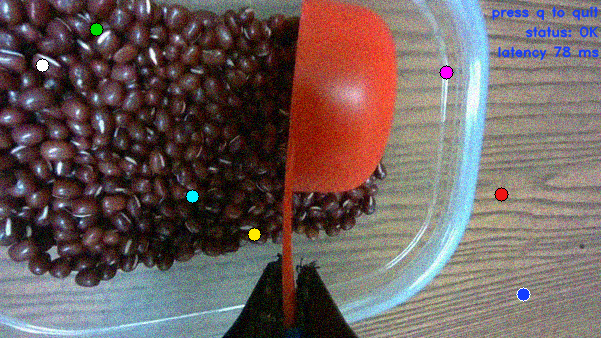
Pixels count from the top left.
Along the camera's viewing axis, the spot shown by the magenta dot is 0.17 metres out.
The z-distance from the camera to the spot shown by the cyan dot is 0.12 metres.
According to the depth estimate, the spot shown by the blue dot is 0.23 metres from the camera.
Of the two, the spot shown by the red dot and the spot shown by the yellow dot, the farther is the spot shown by the red dot.
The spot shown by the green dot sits 0.09 metres from the camera.
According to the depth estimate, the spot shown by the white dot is 0.09 metres from the camera.
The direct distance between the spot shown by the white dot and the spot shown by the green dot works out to 0.02 metres.
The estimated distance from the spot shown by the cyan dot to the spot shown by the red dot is 0.20 metres.
